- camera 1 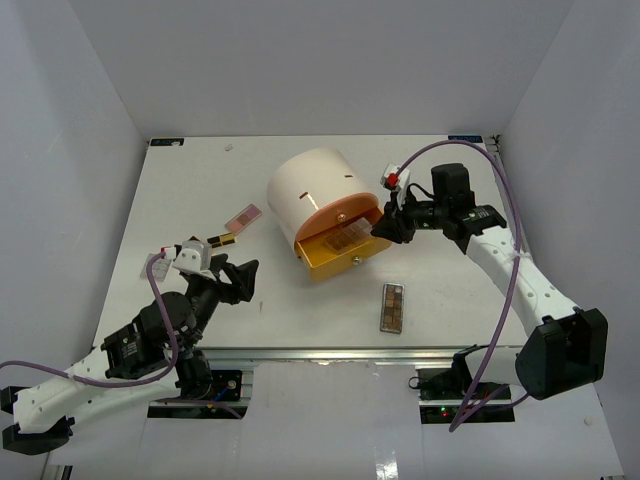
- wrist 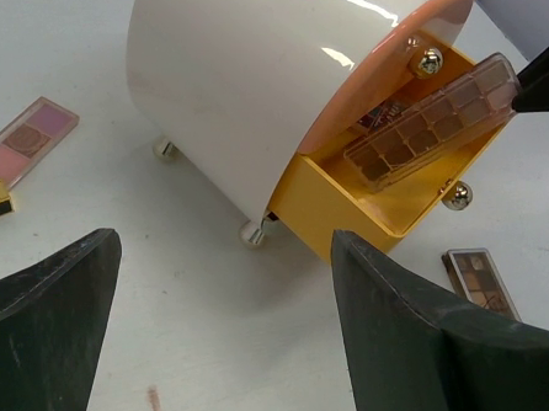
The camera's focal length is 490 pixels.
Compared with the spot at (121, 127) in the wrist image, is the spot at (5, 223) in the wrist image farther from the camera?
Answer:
No
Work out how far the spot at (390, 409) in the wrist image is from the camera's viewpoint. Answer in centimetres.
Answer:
The camera is 9.4 centimeters from the spot at (390, 409) in the wrist image.
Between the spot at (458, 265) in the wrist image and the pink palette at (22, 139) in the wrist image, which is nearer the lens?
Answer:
That would be the pink palette at (22, 139) in the wrist image.
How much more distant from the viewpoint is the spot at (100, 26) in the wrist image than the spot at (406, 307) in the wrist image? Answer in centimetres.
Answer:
Depth difference is 47.1 centimeters.
